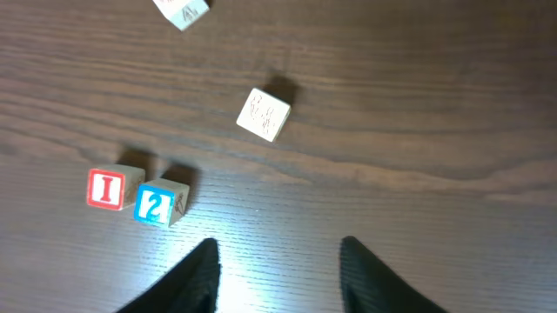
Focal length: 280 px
**Question:** Suppose someone exchanges the positions of the blue-lettered block seen at (161, 194) and the white block seen at (264, 114); where would the white block seen at (264, 114) sit relative to the blue-lettered block seen at (161, 194) in the photo, left or right?
[a] left [b] right
**Answer:** a

**Question:** Would the blue-lettered block seen at (161, 194) have a smaller row number than the white block seen at (264, 114) in an image array where row 0 is the top?
[a] no [b] yes
**Answer:** a

**Question:** Interpolating halfway from the blue-lettered block seen at (161, 194) toward the white block seen at (264, 114), is the new point to the left or right of where you started?
[a] left [b] right
**Answer:** b

**Question:** Taking image rows numbered from the top, is the row of the blue-lettered block seen at (161, 194) minus the row of the white block seen at (264, 114) negative or positive?
[a] positive [b] negative
**Answer:** a

